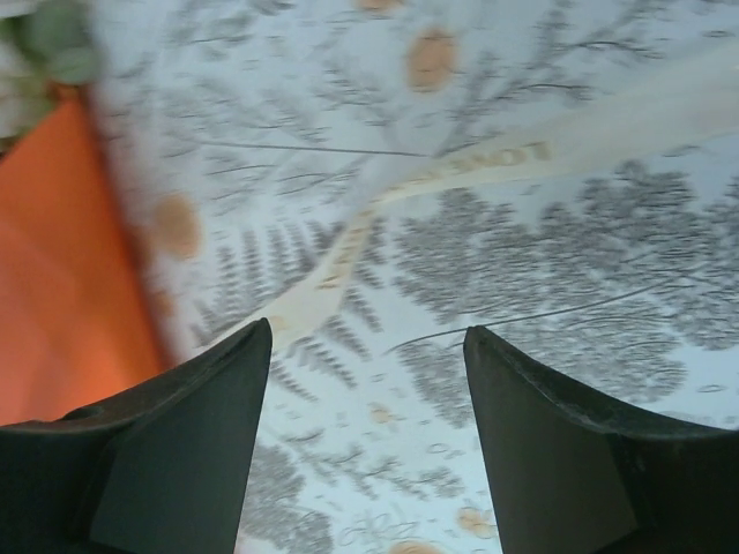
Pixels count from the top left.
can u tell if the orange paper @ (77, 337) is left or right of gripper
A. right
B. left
B.
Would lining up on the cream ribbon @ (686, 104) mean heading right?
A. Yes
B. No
A.
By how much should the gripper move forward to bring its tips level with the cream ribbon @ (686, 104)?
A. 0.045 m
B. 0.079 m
A.
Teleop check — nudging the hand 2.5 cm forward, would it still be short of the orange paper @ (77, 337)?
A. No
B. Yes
B.
